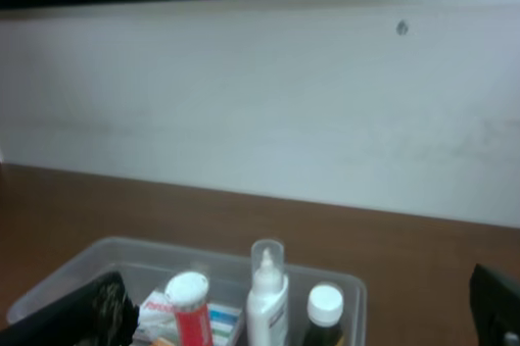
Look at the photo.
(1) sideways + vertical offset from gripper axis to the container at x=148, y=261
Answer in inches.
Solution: It's 7 in left and 8 in down.
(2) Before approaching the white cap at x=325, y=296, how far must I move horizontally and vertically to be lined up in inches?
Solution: Translate 1 in right and 6 in down.
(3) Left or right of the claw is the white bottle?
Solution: I'd say left.
